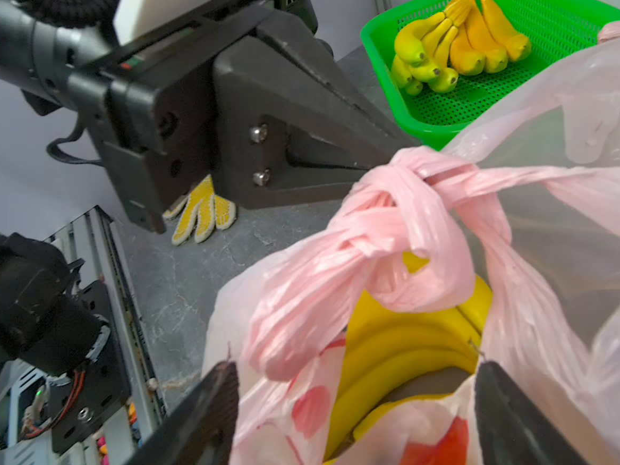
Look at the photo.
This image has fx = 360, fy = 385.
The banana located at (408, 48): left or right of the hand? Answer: Right, that's it.
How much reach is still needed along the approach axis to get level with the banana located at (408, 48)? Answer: Something like 17.2 inches.
